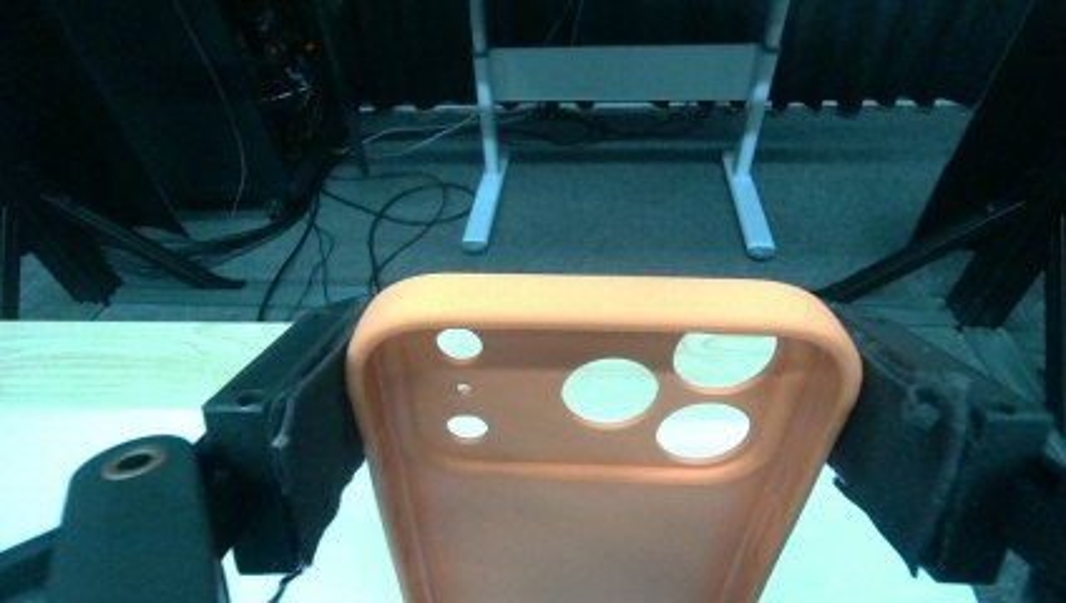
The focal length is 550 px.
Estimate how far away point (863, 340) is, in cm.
7.9
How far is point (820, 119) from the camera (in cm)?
191.8
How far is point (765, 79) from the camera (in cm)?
141.8
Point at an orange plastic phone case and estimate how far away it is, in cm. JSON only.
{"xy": [594, 471], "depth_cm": 9.4}
